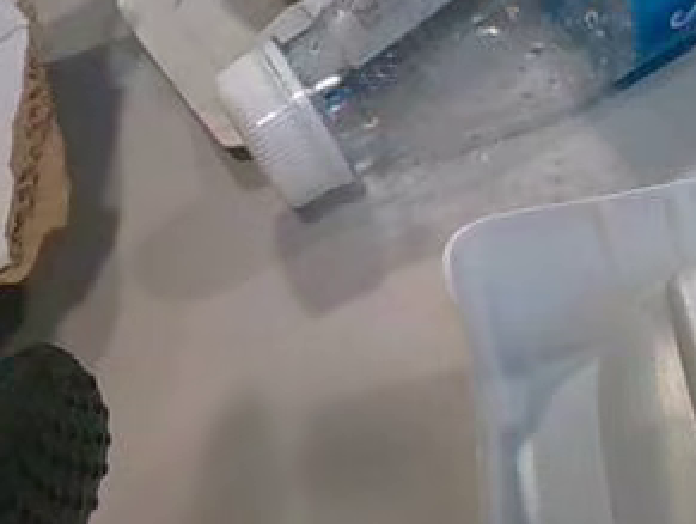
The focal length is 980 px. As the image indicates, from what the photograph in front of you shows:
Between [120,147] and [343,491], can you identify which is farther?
[120,147]

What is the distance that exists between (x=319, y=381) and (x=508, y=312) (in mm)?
42

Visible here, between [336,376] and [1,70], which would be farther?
[1,70]

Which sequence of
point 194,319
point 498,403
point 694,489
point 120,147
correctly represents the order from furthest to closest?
point 120,147 → point 194,319 → point 498,403 → point 694,489

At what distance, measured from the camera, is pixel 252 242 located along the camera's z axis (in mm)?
206

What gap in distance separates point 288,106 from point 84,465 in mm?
95

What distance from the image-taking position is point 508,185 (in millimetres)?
187

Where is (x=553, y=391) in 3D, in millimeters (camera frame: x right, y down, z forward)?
(32, 20, 149)

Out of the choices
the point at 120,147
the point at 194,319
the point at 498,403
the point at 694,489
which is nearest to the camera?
the point at 694,489

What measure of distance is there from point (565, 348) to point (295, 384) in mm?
51

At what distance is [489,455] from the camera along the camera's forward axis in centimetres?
14.6

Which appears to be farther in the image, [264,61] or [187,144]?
[187,144]

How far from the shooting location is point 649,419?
13.4cm

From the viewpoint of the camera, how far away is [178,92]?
0.248m

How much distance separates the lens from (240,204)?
21.4 cm

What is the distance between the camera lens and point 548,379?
0.150 meters

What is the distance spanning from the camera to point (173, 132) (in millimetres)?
242

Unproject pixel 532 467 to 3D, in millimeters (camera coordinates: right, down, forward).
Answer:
(27, 31, 143)

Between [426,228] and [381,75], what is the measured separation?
0.099ft

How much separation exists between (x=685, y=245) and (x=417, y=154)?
0.236 ft

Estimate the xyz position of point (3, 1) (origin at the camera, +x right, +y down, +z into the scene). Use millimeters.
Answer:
(-79, -60, 225)

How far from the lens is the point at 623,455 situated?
0.135 metres
